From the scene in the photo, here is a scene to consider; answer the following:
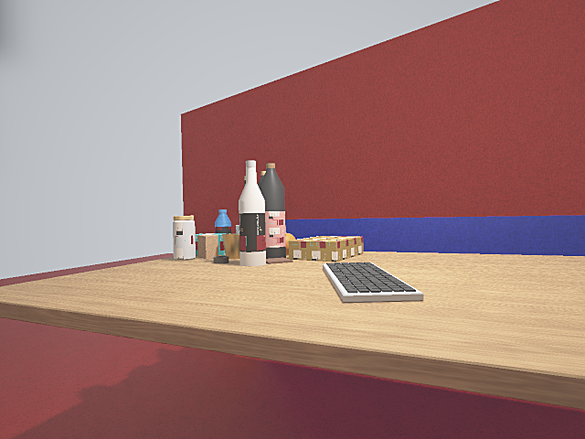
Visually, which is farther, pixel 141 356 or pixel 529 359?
pixel 141 356

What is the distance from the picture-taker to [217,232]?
55.46 inches

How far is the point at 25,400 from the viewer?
1.482m

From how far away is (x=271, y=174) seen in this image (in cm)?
115.4

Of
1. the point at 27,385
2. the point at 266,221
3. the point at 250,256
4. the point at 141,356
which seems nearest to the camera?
the point at 250,256

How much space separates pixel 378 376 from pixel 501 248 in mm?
1325

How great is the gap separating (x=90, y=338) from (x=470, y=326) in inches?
93.65

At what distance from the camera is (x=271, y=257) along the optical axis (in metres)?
1.137

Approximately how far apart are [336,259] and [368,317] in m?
0.568

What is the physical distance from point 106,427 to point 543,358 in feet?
4.697

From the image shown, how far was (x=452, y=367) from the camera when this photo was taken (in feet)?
1.151

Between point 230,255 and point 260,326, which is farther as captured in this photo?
point 230,255

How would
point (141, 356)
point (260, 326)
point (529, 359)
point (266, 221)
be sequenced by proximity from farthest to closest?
point (141, 356), point (266, 221), point (260, 326), point (529, 359)

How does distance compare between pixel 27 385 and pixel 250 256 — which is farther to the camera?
pixel 27 385

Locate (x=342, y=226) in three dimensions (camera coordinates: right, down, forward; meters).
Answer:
(0.240, 0.033, 1.722)

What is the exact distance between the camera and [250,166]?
1.029 m

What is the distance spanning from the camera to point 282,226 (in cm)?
115.4

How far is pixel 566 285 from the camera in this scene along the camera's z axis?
2.203 feet

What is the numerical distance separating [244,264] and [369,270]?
379mm

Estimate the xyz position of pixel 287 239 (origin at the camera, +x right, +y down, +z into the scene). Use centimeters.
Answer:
(-1.8, 6.8, 124.7)

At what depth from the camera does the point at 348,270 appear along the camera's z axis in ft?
2.657

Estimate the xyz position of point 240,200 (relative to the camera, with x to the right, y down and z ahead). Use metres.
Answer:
(-0.147, -0.053, 1.019)

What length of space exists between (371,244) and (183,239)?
0.885 metres
